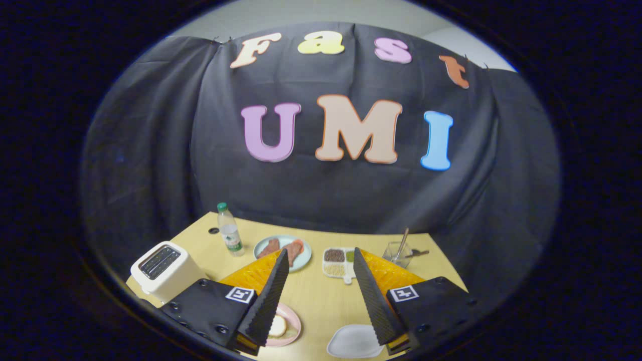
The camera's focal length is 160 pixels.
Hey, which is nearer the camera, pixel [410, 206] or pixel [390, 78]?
pixel [390, 78]
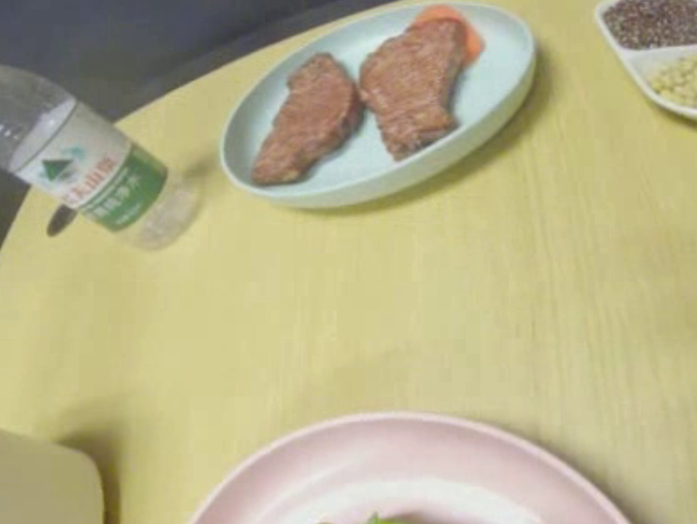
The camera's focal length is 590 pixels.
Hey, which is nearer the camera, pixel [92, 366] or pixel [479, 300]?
pixel [479, 300]
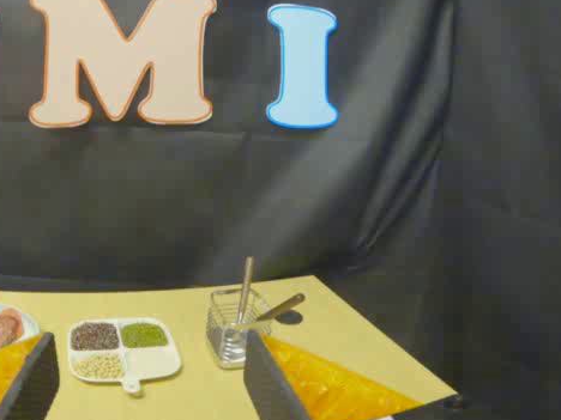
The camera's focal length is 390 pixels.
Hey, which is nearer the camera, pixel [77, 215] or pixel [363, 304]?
pixel [77, 215]
